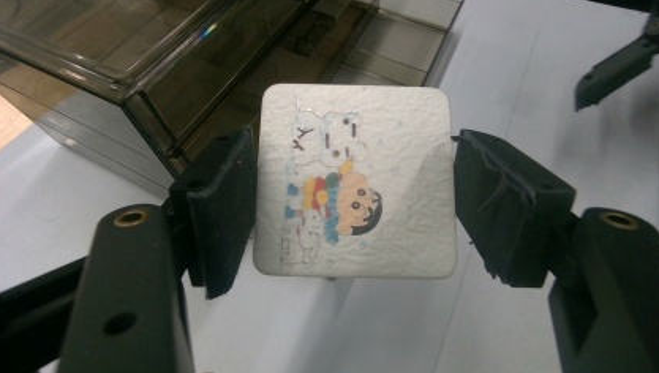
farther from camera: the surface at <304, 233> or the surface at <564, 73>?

The surface at <564, 73>, I'd say.

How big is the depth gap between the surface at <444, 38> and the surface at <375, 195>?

The gap is 6.9 inches.

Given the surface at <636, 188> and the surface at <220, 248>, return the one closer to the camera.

The surface at <220, 248> is closest.

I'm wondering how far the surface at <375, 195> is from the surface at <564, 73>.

It comes to 9.9 inches.

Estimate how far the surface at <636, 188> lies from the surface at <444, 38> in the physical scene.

Looks like 6.5 inches.

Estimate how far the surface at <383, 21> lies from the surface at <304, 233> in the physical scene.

About 9.8 inches.

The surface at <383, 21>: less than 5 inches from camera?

No.

